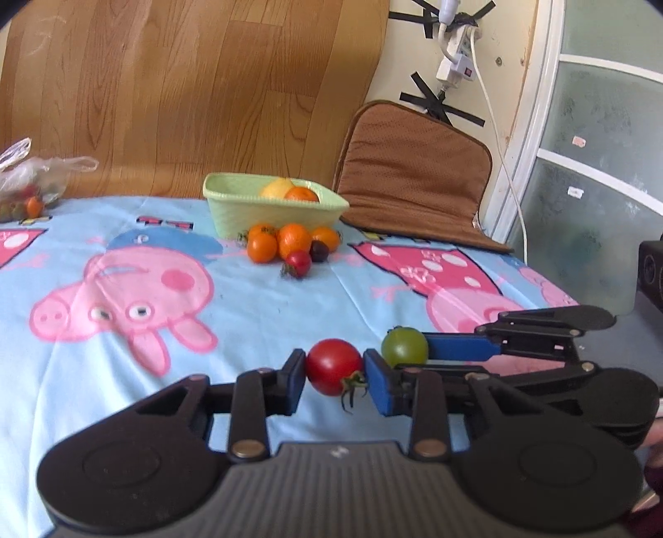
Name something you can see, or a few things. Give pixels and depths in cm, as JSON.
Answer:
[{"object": "brown cushion", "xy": [414, 178], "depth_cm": 59.6}, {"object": "red tomato", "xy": [332, 364], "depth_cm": 13.6}, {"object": "light green basket", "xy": [232, 215], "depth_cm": 30.8}, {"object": "green tomato", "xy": [404, 346], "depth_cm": 17.4}, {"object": "blue Peppa Pig cloth", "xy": [249, 315], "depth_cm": 22.2}, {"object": "yellow fruit", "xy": [276, 188], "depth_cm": 36.1}]

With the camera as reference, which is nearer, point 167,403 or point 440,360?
point 167,403

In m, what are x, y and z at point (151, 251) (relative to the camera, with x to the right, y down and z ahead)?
(-0.187, -0.033, 0.265)

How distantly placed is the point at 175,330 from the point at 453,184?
0.632 m

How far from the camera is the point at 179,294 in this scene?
221 mm

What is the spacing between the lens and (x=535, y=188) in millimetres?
610

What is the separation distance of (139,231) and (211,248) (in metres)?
0.100

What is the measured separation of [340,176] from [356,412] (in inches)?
18.72

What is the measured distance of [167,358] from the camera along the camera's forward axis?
0.164 metres

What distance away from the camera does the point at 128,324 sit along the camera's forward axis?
17.6cm

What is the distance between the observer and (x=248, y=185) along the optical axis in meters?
0.441

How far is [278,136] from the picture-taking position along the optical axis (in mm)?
490

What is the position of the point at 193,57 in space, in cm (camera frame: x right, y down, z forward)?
(-23.4, -36.5, 35.3)

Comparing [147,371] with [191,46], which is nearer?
[147,371]

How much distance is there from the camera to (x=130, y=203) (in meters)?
0.369

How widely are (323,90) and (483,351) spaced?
486mm

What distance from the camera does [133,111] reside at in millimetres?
370

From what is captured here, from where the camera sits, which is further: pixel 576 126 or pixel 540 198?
pixel 540 198
